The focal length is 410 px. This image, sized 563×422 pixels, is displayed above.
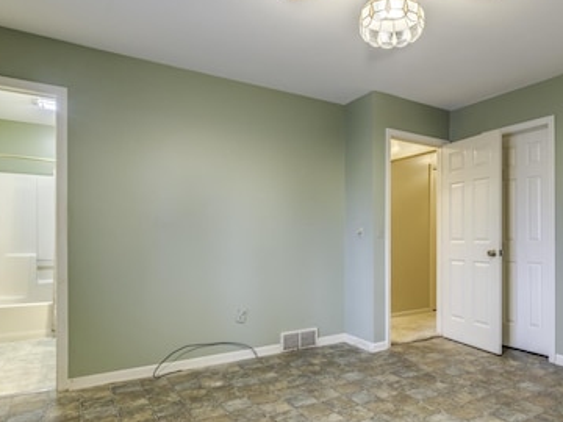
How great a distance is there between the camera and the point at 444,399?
2508mm

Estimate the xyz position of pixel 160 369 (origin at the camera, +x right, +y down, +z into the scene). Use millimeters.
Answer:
(-926, 1277, 3377)

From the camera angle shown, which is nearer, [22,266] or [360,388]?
[360,388]

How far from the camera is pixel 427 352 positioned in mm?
3588

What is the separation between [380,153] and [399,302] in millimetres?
2555

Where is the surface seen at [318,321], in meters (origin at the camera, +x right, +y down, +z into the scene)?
(0.40, 1.11, 4.00)

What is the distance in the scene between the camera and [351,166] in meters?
4.17

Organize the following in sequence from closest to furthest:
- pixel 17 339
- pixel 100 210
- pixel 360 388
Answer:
pixel 360 388 < pixel 100 210 < pixel 17 339

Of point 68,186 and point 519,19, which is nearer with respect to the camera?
point 519,19

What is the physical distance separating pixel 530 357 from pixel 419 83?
271 centimetres

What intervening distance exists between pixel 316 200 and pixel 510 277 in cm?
210

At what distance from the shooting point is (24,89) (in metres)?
3.21

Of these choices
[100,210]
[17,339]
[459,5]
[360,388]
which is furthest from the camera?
[17,339]

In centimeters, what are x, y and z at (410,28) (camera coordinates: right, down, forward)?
(67, -92, 202)

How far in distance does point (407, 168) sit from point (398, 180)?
0.25m

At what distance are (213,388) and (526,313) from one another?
9.53 ft

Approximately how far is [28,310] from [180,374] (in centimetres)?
243

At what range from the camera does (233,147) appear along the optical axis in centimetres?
380

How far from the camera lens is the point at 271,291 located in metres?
3.84

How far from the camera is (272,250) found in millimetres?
3889

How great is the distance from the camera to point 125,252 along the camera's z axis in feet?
11.1

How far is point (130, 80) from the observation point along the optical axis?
11.4 ft

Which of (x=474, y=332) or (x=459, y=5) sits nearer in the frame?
(x=459, y=5)
